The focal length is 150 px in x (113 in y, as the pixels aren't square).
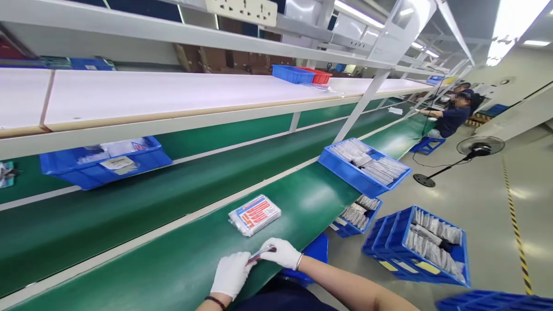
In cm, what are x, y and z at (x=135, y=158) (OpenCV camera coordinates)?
(-66.5, 2.2, 76.6)

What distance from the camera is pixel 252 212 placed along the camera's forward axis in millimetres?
609

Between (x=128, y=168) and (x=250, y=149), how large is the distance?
24.70 inches

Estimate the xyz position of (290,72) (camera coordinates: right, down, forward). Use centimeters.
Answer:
(6.4, -49.8, 67.9)

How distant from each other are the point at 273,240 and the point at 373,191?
0.627 metres

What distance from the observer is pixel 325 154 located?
0.934 meters

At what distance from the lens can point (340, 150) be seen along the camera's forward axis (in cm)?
89.9

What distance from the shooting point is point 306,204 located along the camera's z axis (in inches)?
30.13

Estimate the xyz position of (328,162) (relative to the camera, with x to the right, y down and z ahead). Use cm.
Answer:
(34.2, 6.4, 93.9)

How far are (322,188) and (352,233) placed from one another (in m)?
0.740

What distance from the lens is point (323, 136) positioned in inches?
59.62

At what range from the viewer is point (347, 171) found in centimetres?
85.0

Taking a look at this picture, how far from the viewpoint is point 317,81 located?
0.752 meters

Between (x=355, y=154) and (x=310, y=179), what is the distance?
360mm

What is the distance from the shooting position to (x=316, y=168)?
0.991 meters

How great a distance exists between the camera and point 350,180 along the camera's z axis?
0.857m

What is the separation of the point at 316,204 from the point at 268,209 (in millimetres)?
292
